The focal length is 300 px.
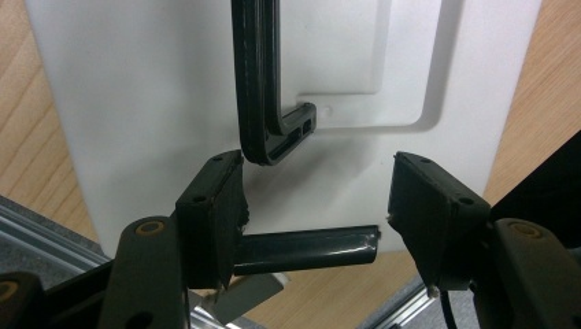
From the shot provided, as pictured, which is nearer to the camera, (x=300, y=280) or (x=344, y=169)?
(x=344, y=169)

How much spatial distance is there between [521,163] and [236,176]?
16.8 cm

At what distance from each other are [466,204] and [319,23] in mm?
75

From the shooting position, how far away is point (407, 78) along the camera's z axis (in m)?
0.118

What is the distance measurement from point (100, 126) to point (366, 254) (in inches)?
4.72

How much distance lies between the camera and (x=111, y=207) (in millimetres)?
101

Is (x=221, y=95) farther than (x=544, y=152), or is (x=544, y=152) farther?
(x=544, y=152)

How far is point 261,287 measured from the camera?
0.555 feet

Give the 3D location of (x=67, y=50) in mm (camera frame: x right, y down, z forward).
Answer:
(-71, -37, 94)

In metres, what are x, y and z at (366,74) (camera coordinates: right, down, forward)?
(0.029, -0.035, 0.114)

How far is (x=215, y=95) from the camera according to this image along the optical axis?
9.0 centimetres

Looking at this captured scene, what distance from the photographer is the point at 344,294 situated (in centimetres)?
18.6

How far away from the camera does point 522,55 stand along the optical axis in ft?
0.390

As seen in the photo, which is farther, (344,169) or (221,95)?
(344,169)

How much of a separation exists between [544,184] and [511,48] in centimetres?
23.9

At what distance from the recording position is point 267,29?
0.189 ft

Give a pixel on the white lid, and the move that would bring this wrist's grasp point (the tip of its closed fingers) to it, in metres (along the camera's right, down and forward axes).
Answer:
(136, 103), offset (-0.063, -0.028, -0.012)

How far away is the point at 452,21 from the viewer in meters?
0.111
